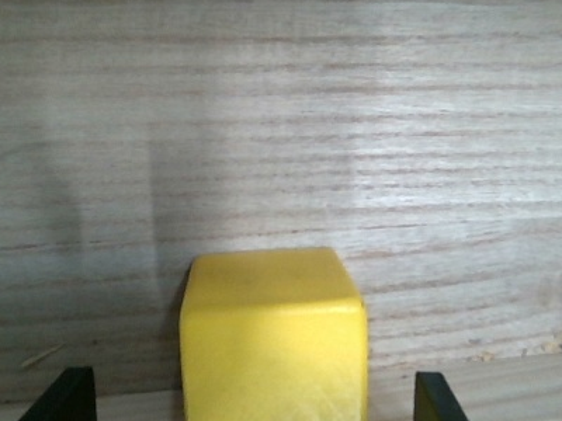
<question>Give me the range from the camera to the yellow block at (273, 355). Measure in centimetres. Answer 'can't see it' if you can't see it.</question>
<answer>Around 14.6 cm.</answer>
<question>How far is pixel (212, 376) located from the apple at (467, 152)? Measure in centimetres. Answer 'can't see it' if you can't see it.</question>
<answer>can't see it</answer>
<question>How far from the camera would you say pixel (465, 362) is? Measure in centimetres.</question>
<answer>Around 20.2 cm.</answer>
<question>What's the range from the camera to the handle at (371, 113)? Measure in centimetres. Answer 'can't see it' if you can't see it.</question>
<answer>can't see it</answer>
